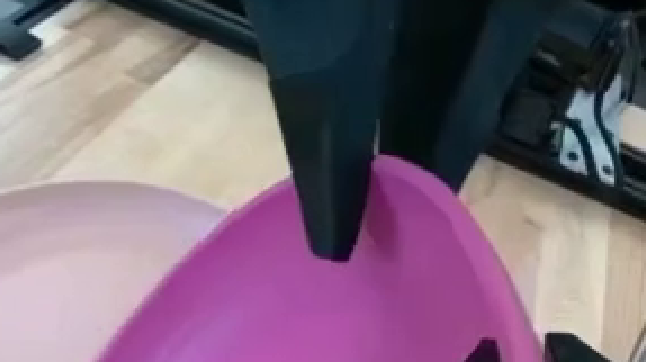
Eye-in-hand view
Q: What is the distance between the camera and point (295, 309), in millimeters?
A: 175 millimeters.
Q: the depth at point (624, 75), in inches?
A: 24 inches.
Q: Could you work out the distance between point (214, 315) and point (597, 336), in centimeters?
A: 34 centimeters.
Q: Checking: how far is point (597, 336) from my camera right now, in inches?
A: 18 inches.
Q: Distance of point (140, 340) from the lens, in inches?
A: 9 inches.
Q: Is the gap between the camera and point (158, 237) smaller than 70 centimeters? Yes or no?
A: Yes.
